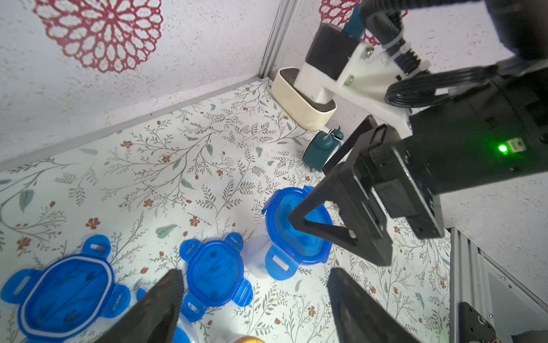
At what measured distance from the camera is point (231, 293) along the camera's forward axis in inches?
11.08

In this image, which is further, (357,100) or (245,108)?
(245,108)

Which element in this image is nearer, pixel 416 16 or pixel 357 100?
pixel 357 100

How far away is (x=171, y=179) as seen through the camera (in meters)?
0.349

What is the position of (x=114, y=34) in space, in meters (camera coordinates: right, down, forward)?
(-0.231, -0.200, 0.303)

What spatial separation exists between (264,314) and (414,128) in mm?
291

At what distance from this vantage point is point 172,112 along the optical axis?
441 millimetres

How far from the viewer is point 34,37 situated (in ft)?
0.792

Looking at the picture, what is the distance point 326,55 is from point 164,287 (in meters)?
0.157

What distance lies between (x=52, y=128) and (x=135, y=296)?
29.2 centimetres

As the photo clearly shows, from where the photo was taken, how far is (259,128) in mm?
499

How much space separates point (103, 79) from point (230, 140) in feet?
0.803

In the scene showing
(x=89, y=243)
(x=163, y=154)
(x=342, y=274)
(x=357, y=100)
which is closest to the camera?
(x=342, y=274)

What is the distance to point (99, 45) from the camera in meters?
0.297

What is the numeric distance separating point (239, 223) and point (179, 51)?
35.5cm

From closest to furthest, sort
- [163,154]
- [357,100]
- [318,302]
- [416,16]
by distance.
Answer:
[357,100], [318,302], [163,154], [416,16]

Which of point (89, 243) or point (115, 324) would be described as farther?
point (89, 243)

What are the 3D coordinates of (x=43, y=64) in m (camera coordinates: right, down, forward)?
(-0.299, -0.136, 0.262)

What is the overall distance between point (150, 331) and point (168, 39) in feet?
1.449

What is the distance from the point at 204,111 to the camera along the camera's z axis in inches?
18.57

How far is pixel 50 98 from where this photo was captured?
0.292 meters

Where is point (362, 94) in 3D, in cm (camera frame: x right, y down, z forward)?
(6.9, -4.8, 13.0)

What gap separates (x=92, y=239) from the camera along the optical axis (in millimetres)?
261
